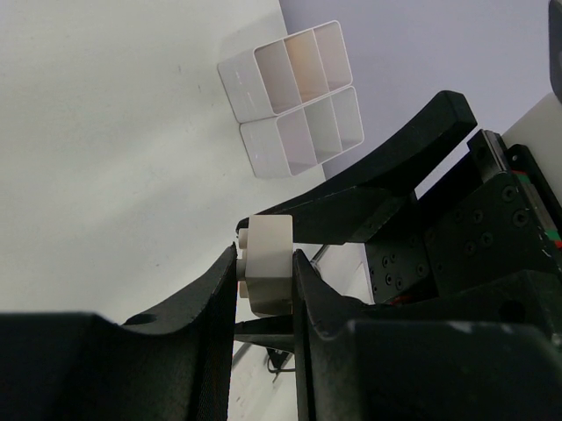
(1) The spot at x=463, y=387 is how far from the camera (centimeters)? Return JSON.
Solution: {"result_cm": 3.0}
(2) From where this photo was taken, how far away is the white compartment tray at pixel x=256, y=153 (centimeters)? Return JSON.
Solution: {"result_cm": 53.2}
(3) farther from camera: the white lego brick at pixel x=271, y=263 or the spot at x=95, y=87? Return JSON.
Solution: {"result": "spot at x=95, y=87"}
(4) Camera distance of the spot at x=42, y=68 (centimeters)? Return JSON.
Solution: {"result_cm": 31.3}
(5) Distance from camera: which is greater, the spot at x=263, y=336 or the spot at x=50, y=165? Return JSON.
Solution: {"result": "spot at x=50, y=165"}
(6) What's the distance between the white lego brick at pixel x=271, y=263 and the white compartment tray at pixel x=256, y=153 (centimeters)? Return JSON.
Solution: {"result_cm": 41.0}
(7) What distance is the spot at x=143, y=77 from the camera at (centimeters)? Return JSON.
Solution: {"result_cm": 39.7}
